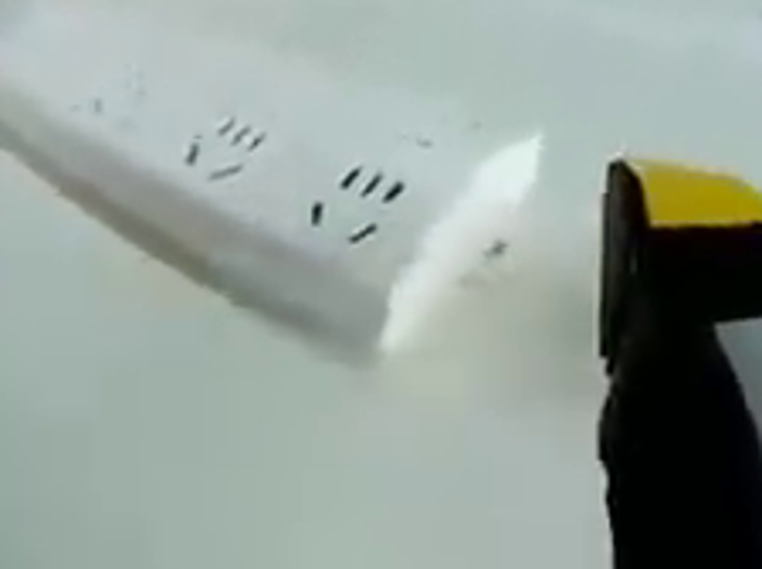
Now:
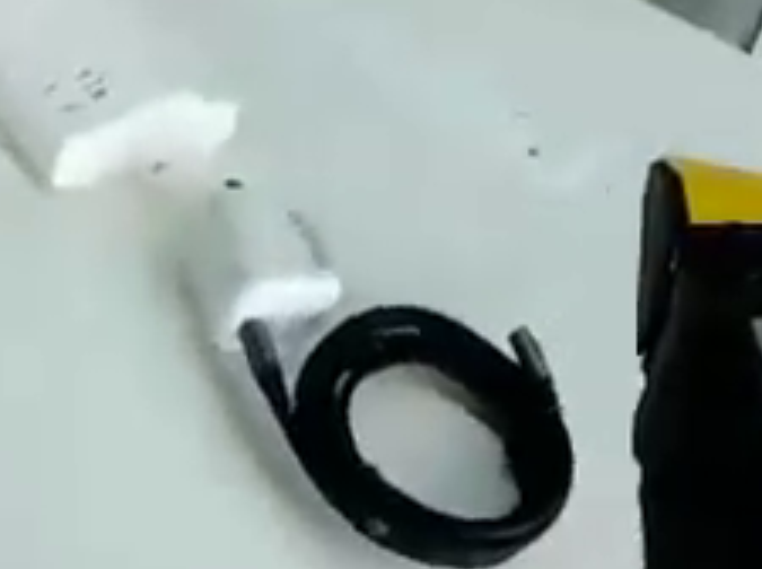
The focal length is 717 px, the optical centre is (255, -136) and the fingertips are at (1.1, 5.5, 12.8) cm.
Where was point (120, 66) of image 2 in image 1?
[394, 137]
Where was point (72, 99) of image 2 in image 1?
[363, 218]
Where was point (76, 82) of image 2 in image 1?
[347, 192]
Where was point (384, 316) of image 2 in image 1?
out of view
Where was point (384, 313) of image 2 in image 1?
out of view
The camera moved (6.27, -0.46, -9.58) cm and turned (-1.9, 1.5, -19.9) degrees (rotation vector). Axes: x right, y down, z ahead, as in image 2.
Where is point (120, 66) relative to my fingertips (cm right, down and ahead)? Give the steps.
Match in image 1: (394, 137)
Lens distortion: large, but it has little effect on this depth
Corrected for the turn = (394, 137) rotated by (1.9, -1.5, 19.9) degrees = (278, 137)
Disparity in x = 278 - 120 = 158 px
Pixels from centre = 278 - 255 = 23 px
Depth = (focal length · move right - pixels from centre · move ahead) / disparity = (717 · 6.27 - 23 · (-9.58)) / 158 = (4495.59 - (-220.34)) / 158 = 4715.93 / 158 = 29.8 cm
Right of the camera ≈ -5.9 cm
Down from the camera ≈ 8.8 cm
Offset = (right, down, depth) - fingertips = (-5.9, 8.8, 29.8) - (1.1, 5.5, 12.8) = (-7.0, 3.3, 17.0) cm
Between the fingers? no
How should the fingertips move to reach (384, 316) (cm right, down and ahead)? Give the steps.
Match in image 1: out of view, so can't triangulate
Depth by eye ≈ 19.4 cm
Right of the camera ≈ 4.1 cm
Down from the camera ≈ 14.5 cm
Offset = (right, down, depth) - fingertips = (4.1, 14.5, 19.4) - (1.1, 5.5, 12.8) = (3.0, 9.0, 6.6) cm
Between the fingers? no
